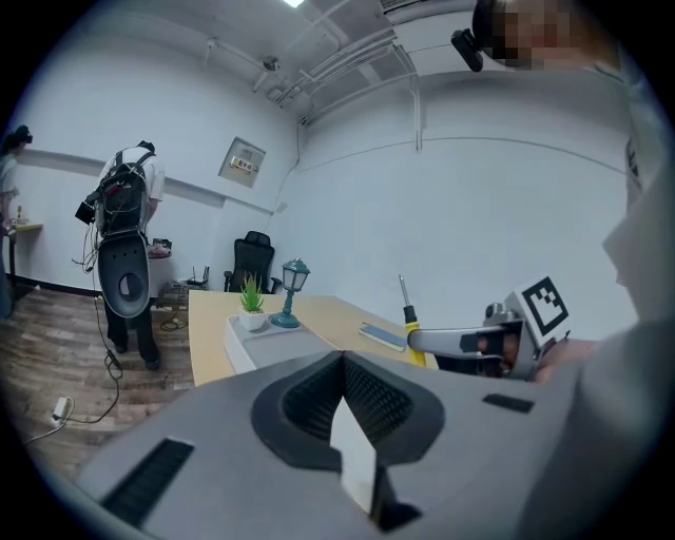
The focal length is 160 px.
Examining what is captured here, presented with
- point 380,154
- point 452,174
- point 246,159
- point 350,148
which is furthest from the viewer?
point 246,159

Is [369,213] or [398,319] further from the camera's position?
[369,213]

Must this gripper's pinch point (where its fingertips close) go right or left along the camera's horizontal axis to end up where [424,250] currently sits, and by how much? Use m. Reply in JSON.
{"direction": "right", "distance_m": 0.534}

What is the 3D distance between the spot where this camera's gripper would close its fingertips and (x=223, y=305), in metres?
0.670

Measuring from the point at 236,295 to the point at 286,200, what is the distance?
69.10 inches

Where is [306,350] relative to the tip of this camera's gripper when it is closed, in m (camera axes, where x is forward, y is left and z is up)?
(0.220, 0.078, -0.129)

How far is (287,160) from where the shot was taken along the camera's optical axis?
201.2 cm

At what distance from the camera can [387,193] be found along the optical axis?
1119mm

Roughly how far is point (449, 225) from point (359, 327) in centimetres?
80.1

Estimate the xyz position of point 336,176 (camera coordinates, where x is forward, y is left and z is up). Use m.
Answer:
(1.505, 0.007, 0.960)

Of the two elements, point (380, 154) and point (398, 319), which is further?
point (380, 154)

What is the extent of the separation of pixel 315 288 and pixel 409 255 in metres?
0.889

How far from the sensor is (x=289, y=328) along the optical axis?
0.400 m

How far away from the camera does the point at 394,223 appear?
1.062 meters

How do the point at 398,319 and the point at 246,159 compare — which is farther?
the point at 246,159

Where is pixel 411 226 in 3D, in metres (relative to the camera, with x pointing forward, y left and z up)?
(0.983, -0.494, 0.289)

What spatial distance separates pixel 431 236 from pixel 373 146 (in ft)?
3.432

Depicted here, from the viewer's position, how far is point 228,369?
0.918 feet

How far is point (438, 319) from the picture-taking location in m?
0.818

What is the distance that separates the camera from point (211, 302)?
1.817 ft

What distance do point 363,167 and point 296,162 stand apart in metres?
1.356

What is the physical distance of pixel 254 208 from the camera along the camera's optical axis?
1916 millimetres

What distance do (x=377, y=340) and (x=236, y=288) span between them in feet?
5.686

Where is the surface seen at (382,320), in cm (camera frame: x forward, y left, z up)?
(98.8, -29.1, -33.0)

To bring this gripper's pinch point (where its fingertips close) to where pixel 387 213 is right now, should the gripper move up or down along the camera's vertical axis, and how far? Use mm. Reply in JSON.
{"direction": "up", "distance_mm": 465}

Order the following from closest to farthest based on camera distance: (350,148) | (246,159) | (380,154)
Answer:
(380,154) < (350,148) < (246,159)

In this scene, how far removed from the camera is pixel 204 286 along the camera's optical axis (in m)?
1.585
